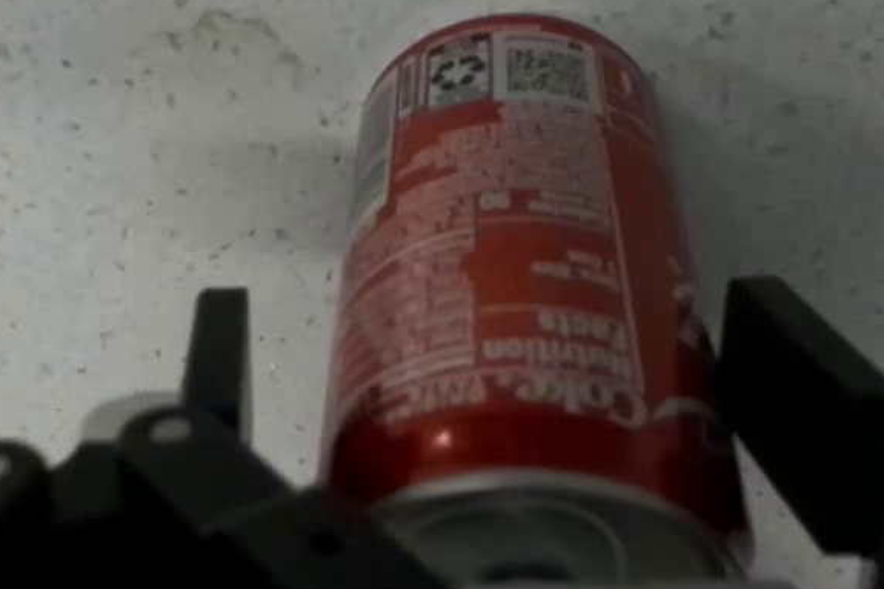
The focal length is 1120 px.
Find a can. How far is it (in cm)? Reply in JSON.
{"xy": [528, 445], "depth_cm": 13.3}
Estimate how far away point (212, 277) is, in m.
0.256
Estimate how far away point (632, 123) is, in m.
0.182
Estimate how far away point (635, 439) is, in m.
0.135
